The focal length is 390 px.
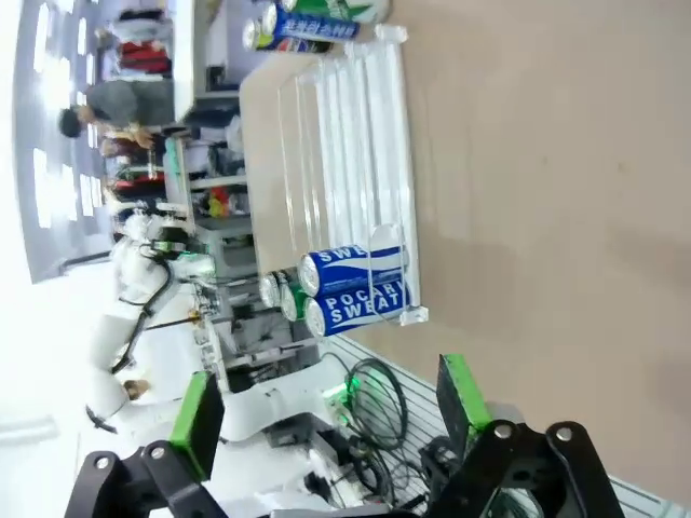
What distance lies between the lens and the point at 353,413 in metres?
1.01

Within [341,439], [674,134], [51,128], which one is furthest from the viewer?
[51,128]

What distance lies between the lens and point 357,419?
1010mm

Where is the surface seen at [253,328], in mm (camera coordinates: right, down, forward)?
(-810, 528, 3322)

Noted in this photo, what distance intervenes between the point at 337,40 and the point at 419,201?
0.27m

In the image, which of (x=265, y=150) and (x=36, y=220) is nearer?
(x=265, y=150)

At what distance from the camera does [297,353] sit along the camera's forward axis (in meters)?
3.42

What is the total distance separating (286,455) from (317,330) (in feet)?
9.15

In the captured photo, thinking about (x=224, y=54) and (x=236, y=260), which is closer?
(x=236, y=260)

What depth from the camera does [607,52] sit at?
0.763ft

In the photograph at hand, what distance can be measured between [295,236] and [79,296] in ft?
11.57

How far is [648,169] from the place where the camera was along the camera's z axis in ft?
0.76

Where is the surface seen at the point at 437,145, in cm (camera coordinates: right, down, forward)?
(10.5, -14.1, 42.9)

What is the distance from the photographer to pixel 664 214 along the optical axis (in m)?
0.23

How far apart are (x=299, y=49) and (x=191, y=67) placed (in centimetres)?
144.2

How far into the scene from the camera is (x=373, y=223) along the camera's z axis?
0.56 m

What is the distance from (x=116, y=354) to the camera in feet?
2.84

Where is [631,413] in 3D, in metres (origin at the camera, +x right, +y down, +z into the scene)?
(0.255, 0.131, 0.269)

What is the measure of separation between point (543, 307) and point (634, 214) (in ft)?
0.43

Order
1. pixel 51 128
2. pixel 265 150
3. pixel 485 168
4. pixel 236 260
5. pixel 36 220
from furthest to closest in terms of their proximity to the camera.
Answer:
1. pixel 51 128
2. pixel 36 220
3. pixel 236 260
4. pixel 265 150
5. pixel 485 168

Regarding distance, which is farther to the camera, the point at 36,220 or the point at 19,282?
the point at 36,220

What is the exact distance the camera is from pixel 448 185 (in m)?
0.43

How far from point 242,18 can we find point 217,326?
274.6cm
